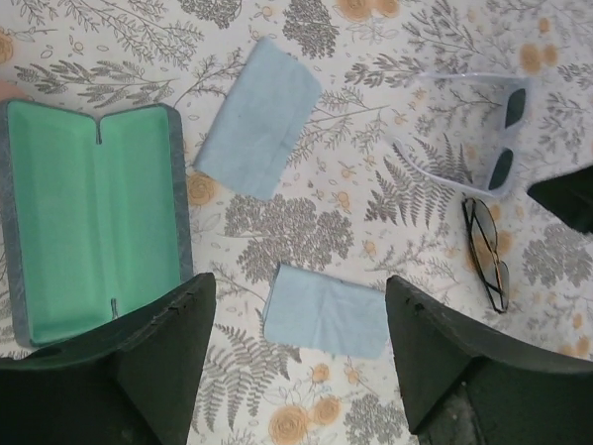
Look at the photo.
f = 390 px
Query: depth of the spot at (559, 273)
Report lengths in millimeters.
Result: About 514 millimeters from the camera.
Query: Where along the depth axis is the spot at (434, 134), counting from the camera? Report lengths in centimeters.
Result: It's roughly 43.5 centimeters from the lens.
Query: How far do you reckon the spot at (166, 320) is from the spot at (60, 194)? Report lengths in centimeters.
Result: Roughly 23.2 centimeters in a straight line.
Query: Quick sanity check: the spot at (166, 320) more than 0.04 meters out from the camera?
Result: Yep.
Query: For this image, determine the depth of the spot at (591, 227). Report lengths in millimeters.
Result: Estimated at 306 millimeters.
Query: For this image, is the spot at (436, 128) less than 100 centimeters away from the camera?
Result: Yep.
